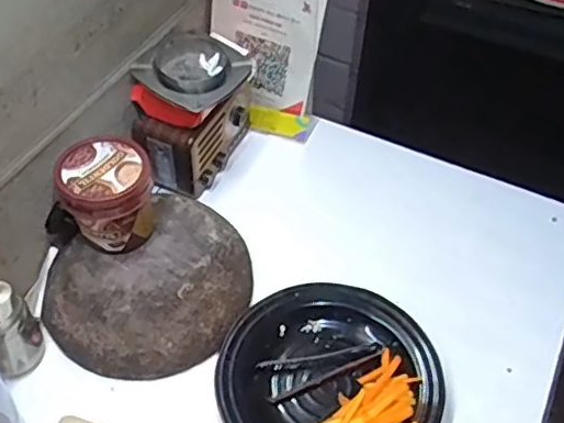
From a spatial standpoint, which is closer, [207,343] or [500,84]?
[207,343]

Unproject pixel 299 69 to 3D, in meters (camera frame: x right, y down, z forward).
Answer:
(0.023, -0.190, 0.886)

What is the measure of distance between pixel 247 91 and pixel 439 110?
95.5 cm

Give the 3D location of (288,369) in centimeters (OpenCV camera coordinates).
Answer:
(0.6, 16.9, 68.2)

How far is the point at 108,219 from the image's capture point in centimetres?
64.7

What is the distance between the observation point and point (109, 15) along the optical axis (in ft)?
2.288

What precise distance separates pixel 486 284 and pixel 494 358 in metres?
0.114

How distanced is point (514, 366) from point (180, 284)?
37.4 cm

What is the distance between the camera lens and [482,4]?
46.43 inches

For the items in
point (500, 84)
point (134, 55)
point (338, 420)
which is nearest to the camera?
point (338, 420)

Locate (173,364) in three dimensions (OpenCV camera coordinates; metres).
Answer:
(-0.113, 0.159, 0.667)

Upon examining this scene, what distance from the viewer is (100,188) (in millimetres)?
639

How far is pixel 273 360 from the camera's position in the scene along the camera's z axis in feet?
2.194

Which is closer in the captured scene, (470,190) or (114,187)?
(114,187)

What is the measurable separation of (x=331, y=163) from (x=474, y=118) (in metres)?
0.875

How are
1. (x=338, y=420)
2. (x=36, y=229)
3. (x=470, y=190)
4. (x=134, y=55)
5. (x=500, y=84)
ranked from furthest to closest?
(x=500, y=84), (x=470, y=190), (x=134, y=55), (x=36, y=229), (x=338, y=420)

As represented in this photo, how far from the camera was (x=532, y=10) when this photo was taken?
118.1 cm

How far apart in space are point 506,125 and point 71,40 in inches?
46.98

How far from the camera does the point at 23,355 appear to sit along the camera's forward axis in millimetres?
668

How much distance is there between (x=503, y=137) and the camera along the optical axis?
5.519 feet

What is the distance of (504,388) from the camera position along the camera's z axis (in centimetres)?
68.3

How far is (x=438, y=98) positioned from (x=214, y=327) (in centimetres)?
114.6
